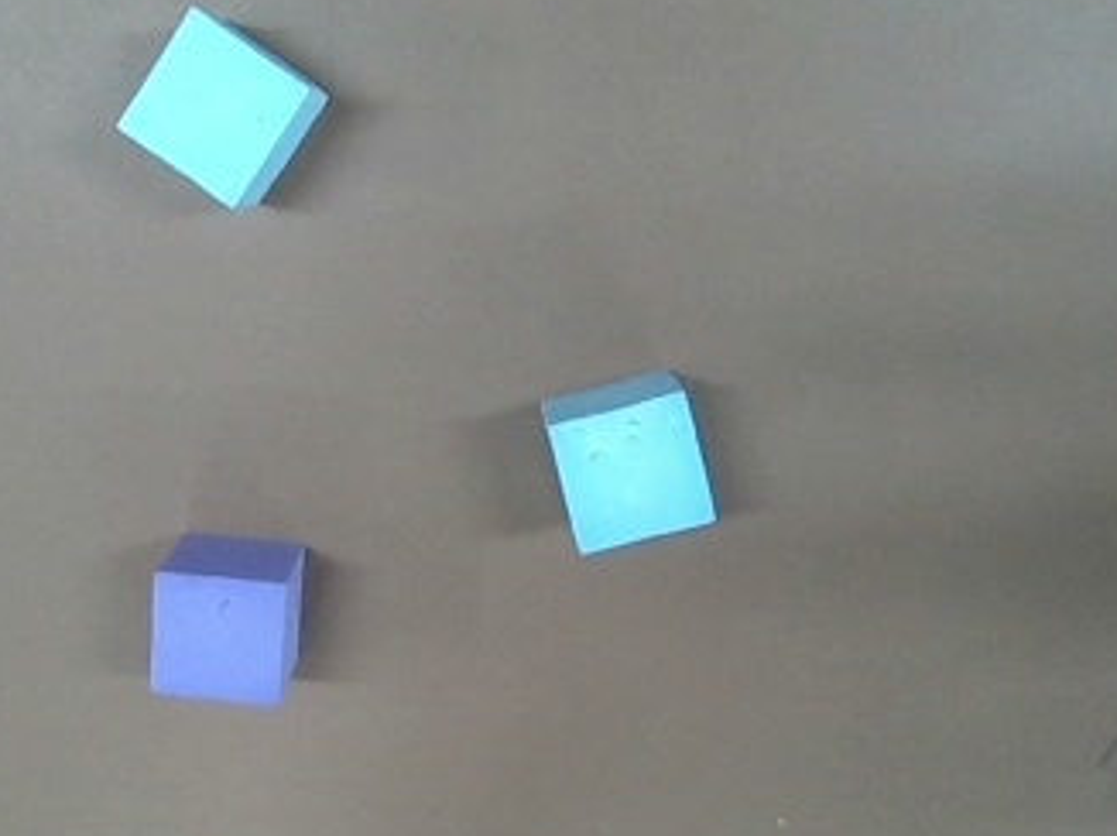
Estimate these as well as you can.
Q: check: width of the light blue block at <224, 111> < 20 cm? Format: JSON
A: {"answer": true}
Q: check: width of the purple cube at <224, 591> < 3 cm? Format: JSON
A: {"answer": false}
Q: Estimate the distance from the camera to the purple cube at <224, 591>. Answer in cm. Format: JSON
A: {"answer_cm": 59.5}
